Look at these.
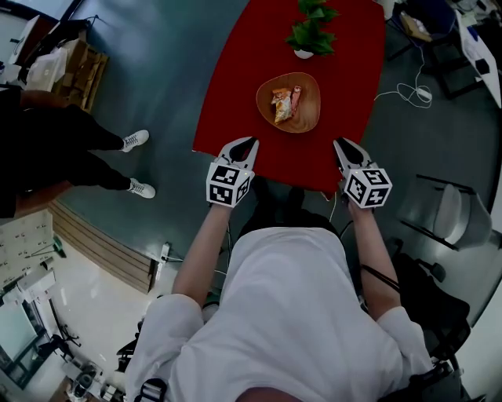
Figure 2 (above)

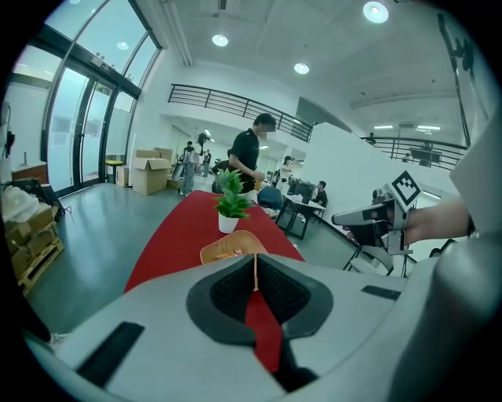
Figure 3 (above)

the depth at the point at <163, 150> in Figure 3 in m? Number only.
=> 2.81
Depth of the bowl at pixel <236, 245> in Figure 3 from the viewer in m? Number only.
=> 0.44
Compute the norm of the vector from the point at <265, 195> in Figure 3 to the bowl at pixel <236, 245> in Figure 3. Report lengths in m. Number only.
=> 1.58
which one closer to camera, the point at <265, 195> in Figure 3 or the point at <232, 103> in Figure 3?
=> point at <265, 195> in Figure 3
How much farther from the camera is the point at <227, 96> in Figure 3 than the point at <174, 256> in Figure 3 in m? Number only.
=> 3.30
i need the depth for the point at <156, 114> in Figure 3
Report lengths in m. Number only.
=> 2.90
